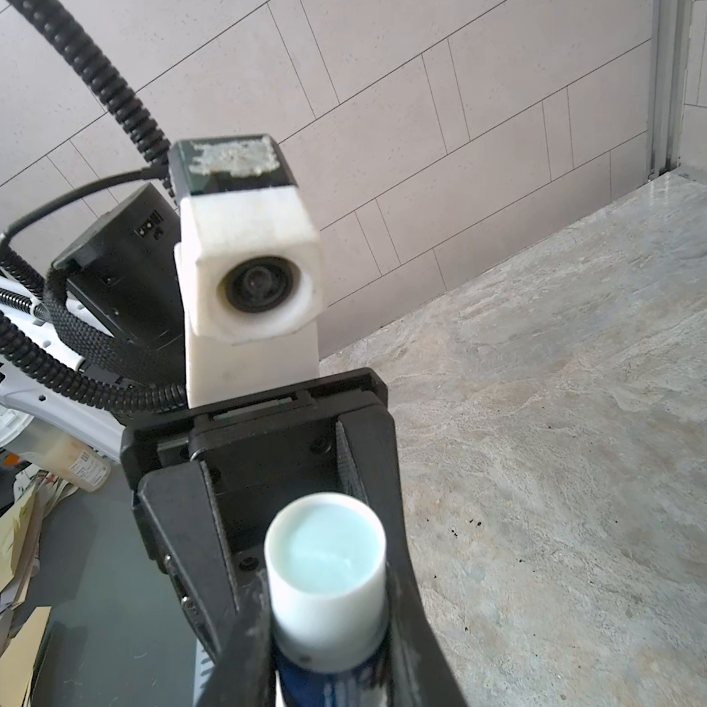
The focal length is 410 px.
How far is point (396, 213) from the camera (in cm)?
67.2
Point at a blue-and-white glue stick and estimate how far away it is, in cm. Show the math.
Pixel: (324, 541)
Opposite edges: (271, 602), (386, 598)
Size in the image = sqrt((386 - 271)^2 + (602 - 598)^2) = 115 px
Physical size ≈ 2.1 cm
Distance = focal length * physical size / size in the image = 410 * 2.1 / 115 = 7.5 cm
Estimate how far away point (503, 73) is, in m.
0.585
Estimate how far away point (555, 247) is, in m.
0.643
